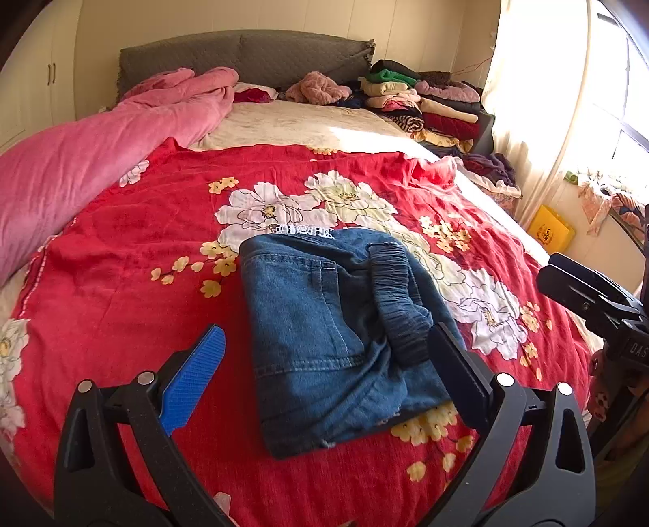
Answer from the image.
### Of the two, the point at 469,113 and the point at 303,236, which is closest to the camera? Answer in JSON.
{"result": "point at 303,236"}

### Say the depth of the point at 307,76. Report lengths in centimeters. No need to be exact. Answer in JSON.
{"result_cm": 137}

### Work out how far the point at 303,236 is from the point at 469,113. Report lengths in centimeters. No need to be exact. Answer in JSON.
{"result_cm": 197}

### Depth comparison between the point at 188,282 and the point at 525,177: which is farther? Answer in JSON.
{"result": "point at 525,177"}

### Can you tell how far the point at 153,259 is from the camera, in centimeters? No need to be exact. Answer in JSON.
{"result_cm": 25}

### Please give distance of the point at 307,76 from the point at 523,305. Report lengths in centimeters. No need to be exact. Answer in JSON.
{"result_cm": 176}

